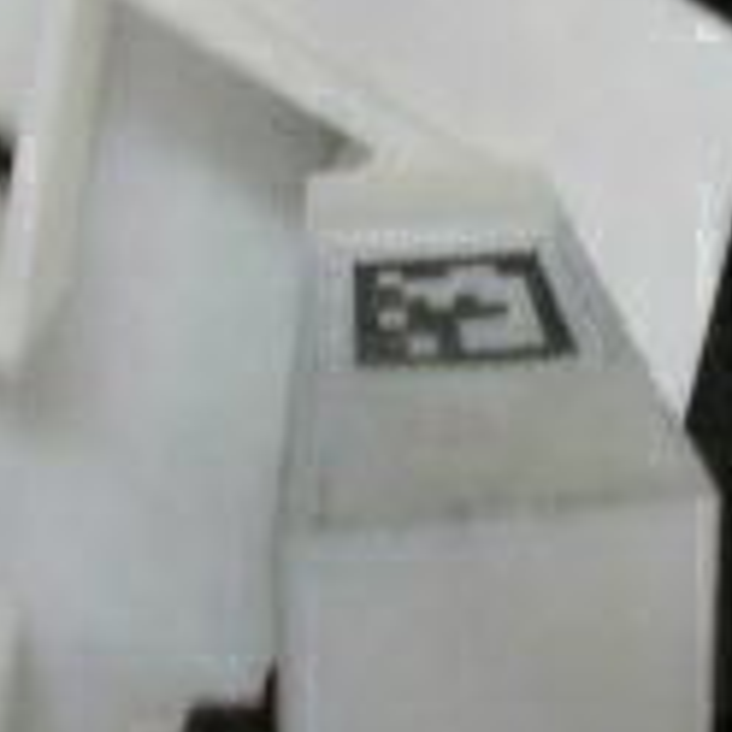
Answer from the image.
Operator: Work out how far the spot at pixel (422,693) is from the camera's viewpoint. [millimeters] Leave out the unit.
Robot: 65
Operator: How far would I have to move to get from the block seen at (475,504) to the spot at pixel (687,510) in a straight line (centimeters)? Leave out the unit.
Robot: 1.5
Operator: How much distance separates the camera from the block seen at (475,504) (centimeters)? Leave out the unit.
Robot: 6.4
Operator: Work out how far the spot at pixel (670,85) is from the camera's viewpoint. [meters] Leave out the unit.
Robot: 0.123
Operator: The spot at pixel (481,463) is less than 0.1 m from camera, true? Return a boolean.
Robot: true
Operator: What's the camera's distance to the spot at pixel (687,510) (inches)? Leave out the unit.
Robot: 2.5
